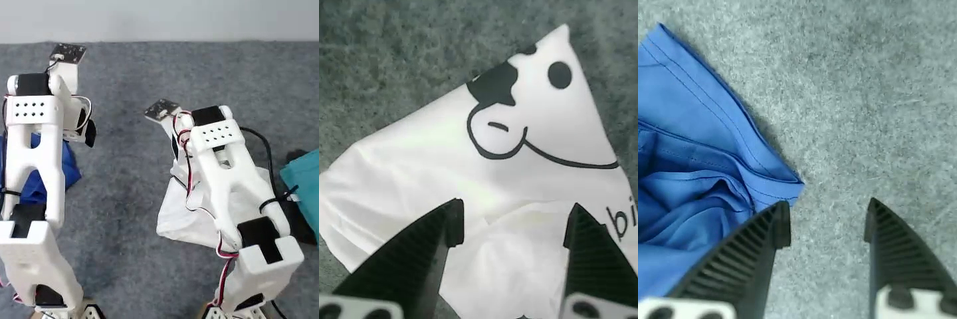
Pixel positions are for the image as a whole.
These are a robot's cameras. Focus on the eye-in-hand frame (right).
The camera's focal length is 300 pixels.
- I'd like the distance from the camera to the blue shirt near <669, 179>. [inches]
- 7.2 in
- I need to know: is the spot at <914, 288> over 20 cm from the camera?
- no
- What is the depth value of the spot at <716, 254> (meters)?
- 0.097 m
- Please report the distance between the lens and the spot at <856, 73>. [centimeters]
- 19.9 cm
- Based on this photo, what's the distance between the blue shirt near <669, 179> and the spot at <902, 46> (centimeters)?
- 16.8 cm
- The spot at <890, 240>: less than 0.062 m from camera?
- no
